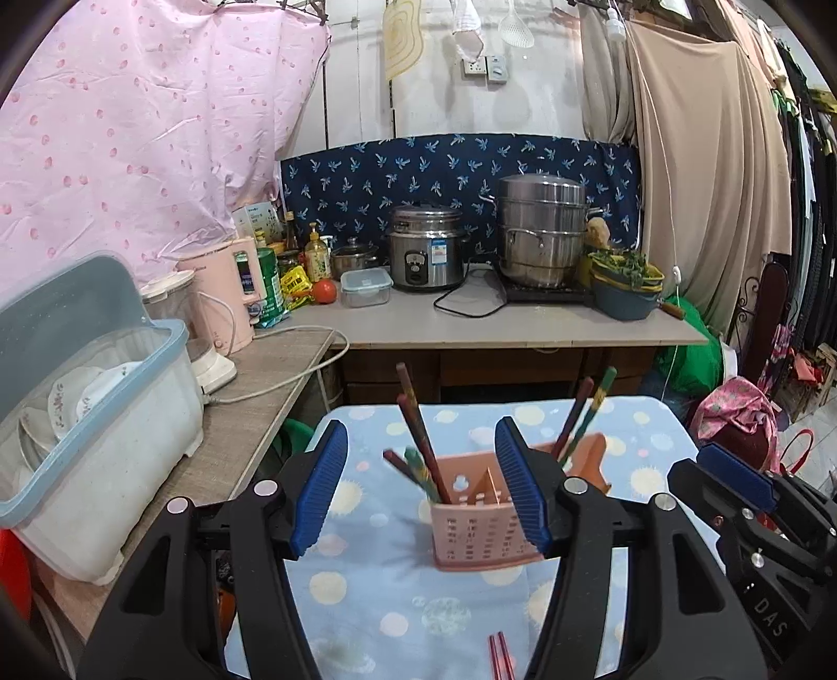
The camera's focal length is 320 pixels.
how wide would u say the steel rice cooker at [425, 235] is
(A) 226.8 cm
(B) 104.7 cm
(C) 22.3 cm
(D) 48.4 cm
C
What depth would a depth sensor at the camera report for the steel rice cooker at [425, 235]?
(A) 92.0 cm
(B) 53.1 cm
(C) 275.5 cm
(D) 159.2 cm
A
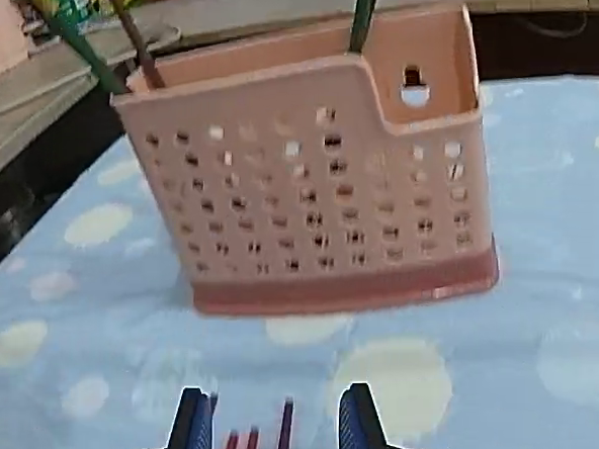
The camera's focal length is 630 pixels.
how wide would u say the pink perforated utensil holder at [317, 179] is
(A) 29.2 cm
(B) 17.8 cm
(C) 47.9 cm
B
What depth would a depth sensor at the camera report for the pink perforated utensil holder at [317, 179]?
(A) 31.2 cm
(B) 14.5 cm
A
